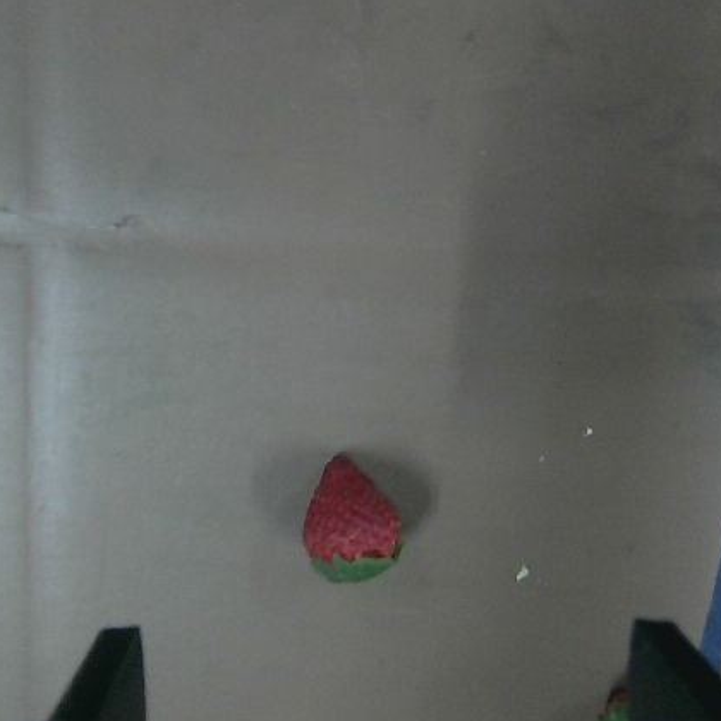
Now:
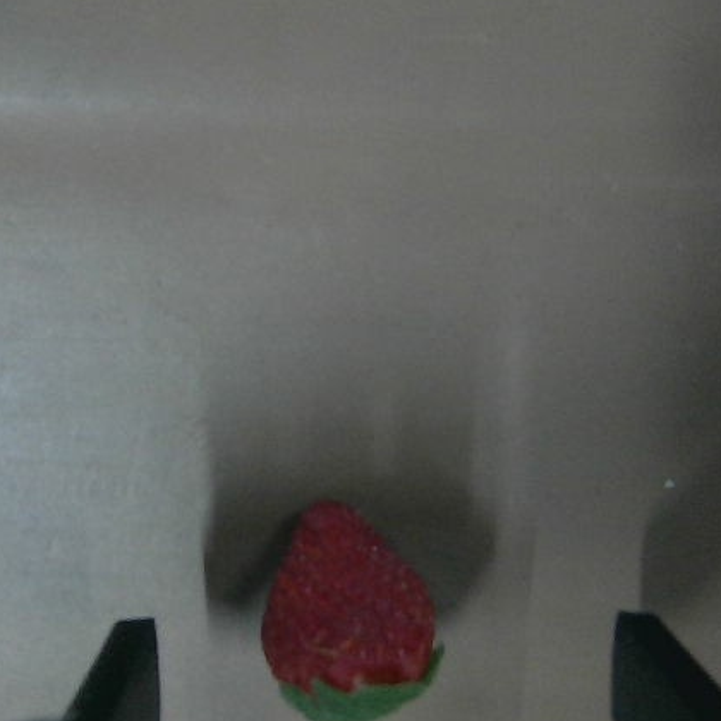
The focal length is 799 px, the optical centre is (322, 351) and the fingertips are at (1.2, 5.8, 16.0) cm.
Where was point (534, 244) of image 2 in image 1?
[467, 318]
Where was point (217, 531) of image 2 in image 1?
[275, 473]
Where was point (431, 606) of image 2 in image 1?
[399, 519]
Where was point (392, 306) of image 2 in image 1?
[384, 349]
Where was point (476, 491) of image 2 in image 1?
[427, 458]
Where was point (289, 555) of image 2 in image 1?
[319, 486]
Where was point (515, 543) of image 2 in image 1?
[449, 489]
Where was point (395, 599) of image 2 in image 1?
[378, 513]
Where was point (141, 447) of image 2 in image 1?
[234, 424]
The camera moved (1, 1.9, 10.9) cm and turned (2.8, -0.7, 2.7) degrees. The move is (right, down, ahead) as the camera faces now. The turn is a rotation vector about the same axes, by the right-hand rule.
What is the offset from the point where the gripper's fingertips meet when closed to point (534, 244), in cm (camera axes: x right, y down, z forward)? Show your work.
In image 1: (467, 318)
Lens distortion: small
Corrected for the turn = (467, 318) rotated by (-2.8, 0.7, -2.7) degrees = (476, 350)
Parallax in y = 350 - 244 = 106 px
Pixels from centre = 350 - 351 = -1 px
Depth = (focal length · move down - pixels from centre · move ahead) / parallax = (799 · 1.9 - (-1) · 10.9) / 106 = (1518.1 - (-10.9)) / 106 = 1529 / 106 = 14.4 cm
Right of the camera = (x - centre x) · depth / focal length = (534 - 322) · 14.4 / 799 = 3.8 cm
Down from the camera = (y - centre y) · depth / focal length = (244 - 351) · 14.4 / 799 = -1.9 cm
Offset = (right, down, depth) - fingertips = (3.8, -1.9, 14.4) - (1.2, 5.8, 16.0) = (2.6, -7.7, -1.6) cm
Would the fingertips close on that exact spot? no
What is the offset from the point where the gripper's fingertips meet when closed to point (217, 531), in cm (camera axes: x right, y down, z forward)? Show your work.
In image 1: (275, 473)
Lens distortion: small
Corrected for the turn = (275, 473) rotated by (-2.8, 0.7, -2.7) degrees = (291, 515)
Parallax in x = 291 - 217 = 74 px
Pixels from centre = 291 - 322 = -31 px
Depth = (focal length · move right - pixels from centre · move ahead) / parallax = (799 · 1 - (-31) · 10.9) / 74 = (799 - (-337.9)) / 74 = 1136.9 / 74 = 15.4 cm
Right of the camera = (x - centre x) · depth / focal length = (217 - 322) · 15.4 / 799 = -2.0 cm
Down from the camera = (y - centre y) · depth / focal length = (531 - 351) · 15.4 / 799 = 3.5 cm
Offset = (right, down, depth) - fingertips = (-2.0, 3.5, 15.4) - (1.2, 5.8, 16.0) = (-3.2, -2.3, -0.6) cm
Would the fingertips close on that exact spot? no
